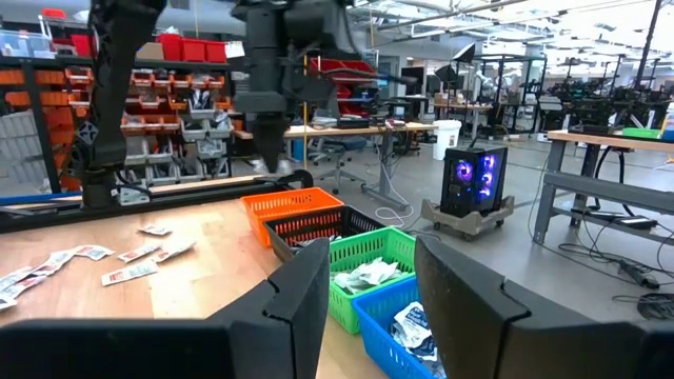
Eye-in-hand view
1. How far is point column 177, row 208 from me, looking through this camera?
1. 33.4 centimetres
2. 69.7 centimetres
2. 69.7 centimetres
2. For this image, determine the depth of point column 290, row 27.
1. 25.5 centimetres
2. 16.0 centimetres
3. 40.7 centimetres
3. 40.7 centimetres
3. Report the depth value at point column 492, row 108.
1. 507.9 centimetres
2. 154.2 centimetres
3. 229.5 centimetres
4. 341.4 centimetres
1. 507.9 centimetres
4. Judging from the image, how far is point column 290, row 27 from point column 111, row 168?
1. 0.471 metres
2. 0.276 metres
1. 0.471 metres
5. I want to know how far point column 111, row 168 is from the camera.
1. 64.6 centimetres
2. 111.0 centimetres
1. 64.6 centimetres
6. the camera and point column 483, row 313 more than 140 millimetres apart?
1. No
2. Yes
1. No
